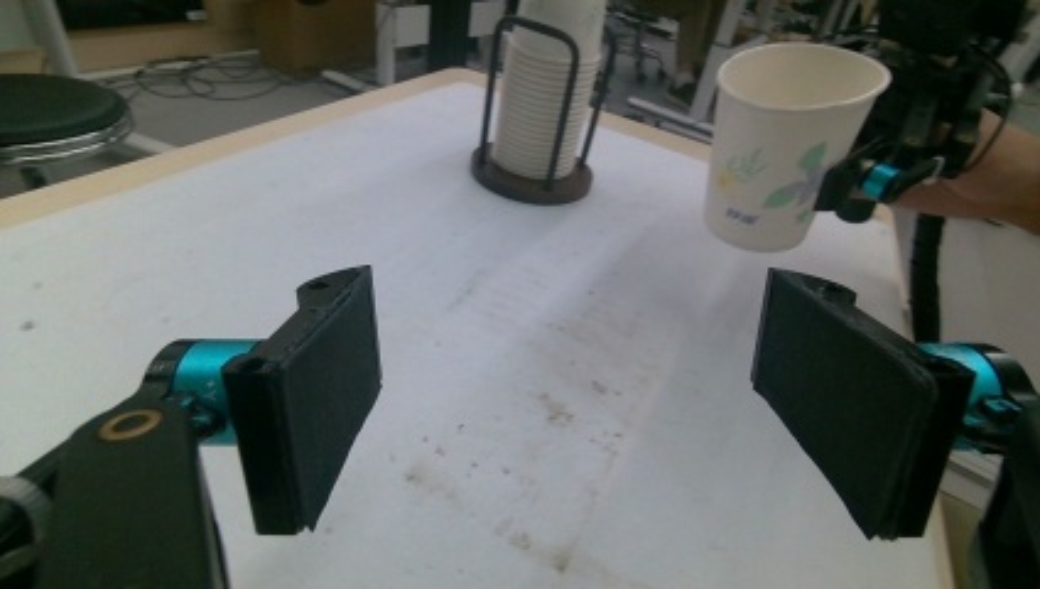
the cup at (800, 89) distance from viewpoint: 0.8 feet
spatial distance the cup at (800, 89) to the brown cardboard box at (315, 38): 8.3 feet
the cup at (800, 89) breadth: 0.2 feet
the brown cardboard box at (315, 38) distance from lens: 7.6 feet
